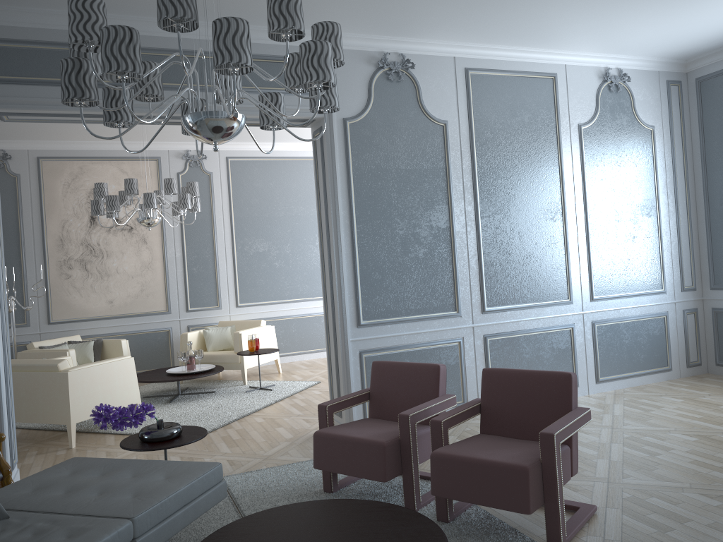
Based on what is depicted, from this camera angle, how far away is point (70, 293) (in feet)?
22.8

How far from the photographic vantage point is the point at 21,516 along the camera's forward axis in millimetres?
2214

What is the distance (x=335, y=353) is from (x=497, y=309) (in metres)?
1.29

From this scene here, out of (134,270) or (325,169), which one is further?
(134,270)

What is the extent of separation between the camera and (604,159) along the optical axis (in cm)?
515

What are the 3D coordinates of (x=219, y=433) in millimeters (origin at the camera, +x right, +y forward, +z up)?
(-1046, 4604, -1277)

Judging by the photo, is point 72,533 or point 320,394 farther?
point 320,394

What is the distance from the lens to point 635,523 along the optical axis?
2656mm

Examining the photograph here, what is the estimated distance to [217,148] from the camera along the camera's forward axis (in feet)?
7.49

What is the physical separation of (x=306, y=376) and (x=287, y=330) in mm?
1208

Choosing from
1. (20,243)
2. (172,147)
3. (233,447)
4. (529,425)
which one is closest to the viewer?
(529,425)

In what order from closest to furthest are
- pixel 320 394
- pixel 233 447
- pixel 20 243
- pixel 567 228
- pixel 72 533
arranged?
pixel 72 533 → pixel 233 447 → pixel 567 228 → pixel 320 394 → pixel 20 243

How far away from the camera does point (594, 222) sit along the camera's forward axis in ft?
16.7

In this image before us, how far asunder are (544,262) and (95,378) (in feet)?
11.7

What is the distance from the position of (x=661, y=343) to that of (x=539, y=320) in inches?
50.5

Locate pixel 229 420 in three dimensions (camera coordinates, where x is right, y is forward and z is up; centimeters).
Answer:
(-104, 495, -127)

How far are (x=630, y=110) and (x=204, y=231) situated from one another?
189 inches

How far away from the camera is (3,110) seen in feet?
11.7

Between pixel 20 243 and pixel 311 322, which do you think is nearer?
pixel 20 243

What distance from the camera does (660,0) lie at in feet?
13.3

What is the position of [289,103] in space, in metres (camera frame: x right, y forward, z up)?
(-0.48, 4.16, 1.04)

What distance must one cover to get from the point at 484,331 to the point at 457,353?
28 cm

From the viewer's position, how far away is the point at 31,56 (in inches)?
141
